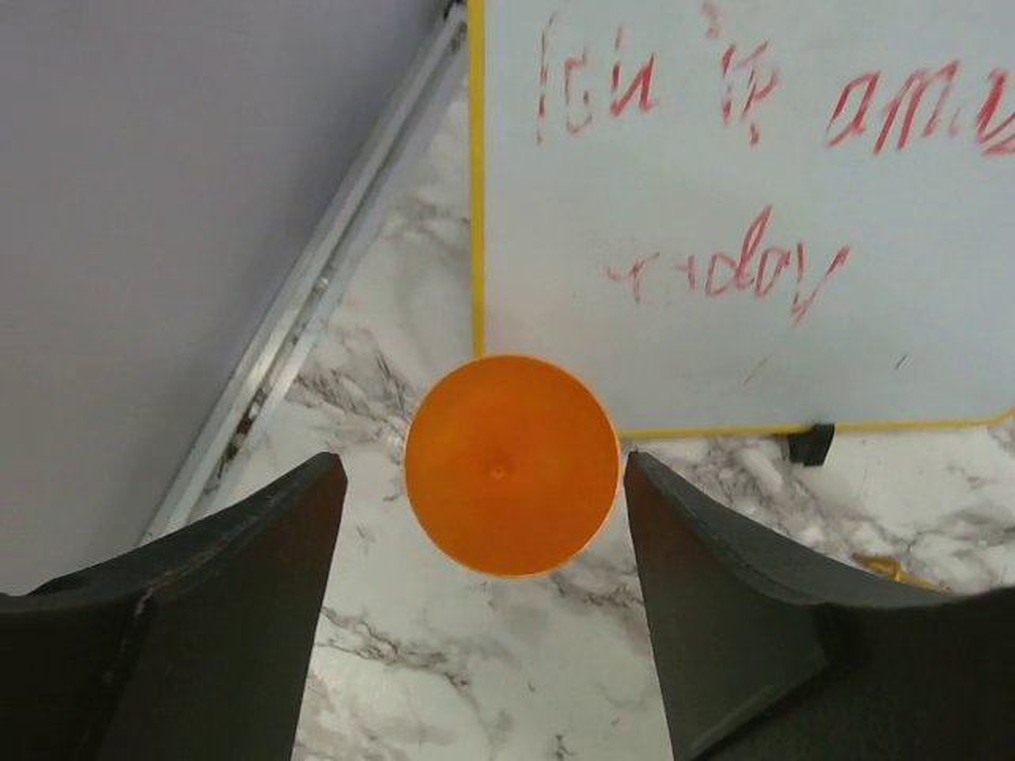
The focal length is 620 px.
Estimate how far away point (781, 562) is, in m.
0.08
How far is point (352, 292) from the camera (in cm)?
40.9
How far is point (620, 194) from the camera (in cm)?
27.2
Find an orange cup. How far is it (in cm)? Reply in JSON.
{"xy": [513, 451], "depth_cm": 25.6}
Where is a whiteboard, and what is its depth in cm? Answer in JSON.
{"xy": [746, 202], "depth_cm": 27.9}
